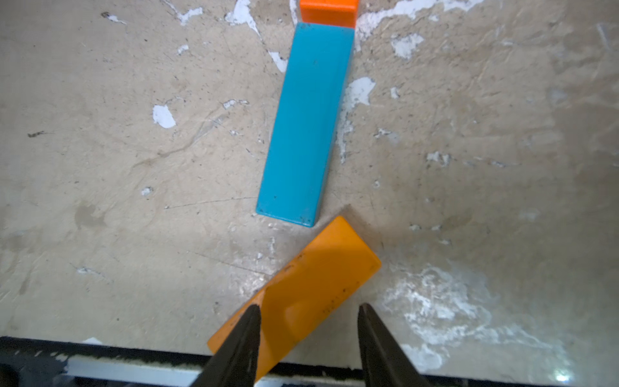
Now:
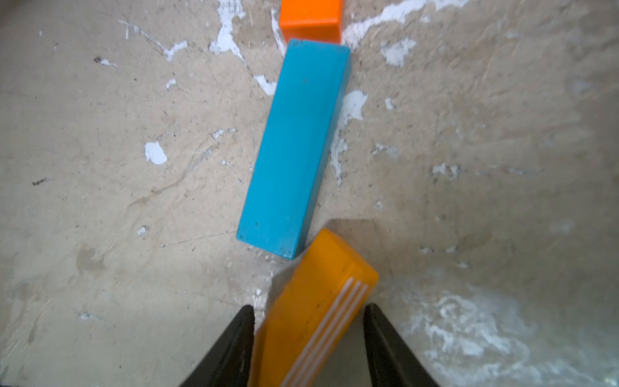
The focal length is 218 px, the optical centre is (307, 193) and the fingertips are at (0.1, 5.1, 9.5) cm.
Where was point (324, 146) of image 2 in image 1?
[335, 126]
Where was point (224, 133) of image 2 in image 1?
[236, 104]
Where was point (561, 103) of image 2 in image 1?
[541, 108]
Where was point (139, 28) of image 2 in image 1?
out of view
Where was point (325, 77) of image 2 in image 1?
[339, 60]
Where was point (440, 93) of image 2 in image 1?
[440, 88]
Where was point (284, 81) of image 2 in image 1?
[298, 60]
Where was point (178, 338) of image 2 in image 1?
[178, 295]
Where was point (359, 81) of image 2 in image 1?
[369, 68]
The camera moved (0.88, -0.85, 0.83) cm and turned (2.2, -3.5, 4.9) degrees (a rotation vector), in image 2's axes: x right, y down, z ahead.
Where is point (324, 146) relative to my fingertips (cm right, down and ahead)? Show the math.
Same point in image 1: (335, 126)
Lens distortion: small
Corrected for the turn = (335, 126) rotated by (-2.2, 3.5, -4.9) degrees = (343, 132)
Shift in x = 343 − 324 = 19 px
Pixels from centre = 343 − 307 = 36 px
Depth = (focal length × move right − pixels from centre × move ahead) / shift = (218 × 0.88 − 36 × 0.83) / 19 = (191.84 − 29.88) / 19 = 161.96 / 19 = 8.5 cm
Right of the camera = (x − centre x) × depth / focal length = (324 − 307) × 8.5 / 218 = 0.7 cm
Down from the camera = (y − centre y) × depth / focal length = (146 − 193) × 8.5 / 218 = -1.8 cm
From the fingertips = (right, down, depth) − fingertips = (0.7, -1.8, 8.5) − (0.1, 5.1, 9.5) = (0.6, -6.9, -1.0) cm
Would closing now pinch that exact spot? no
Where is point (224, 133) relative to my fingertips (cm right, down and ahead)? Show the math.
Same point in image 1: (236, 104)
Lens distortion: small
Corrected for the turn = (236, 104) rotated by (-2.2, 3.5, -4.9) degrees = (245, 121)
Shift in x = 245 − 224 = 21 px
Pixels from centre = 245 − 307 = -62 px
Depth = (focal length × move right − pixels from centre × move ahead) / shift = (218 × 0.88 − (-62) × 0.83) / 21 = (191.84 − (-51.46)) / 21 = 243.3 / 21 = 11.6 cm
Right of the camera ≈ -4.4 cm
Down from the camera ≈ -3.0 cm
From the fingertips = (right, down, depth) − fingertips = (-4.4, -3.0, 11.6) − (0.1, 5.1, 9.5) = (-4.5, -8.1, 2.1) cm
Would closing now pinch that exact spot? no
